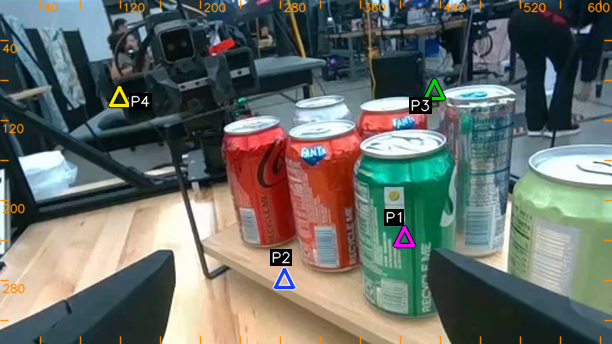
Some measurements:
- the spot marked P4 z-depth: 1.7 ft
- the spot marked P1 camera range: 0.9 ft
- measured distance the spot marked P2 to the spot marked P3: 13.4 ft
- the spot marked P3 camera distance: 13.6 ft
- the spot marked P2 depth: 1.2 ft
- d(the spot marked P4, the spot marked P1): 1.4 ft
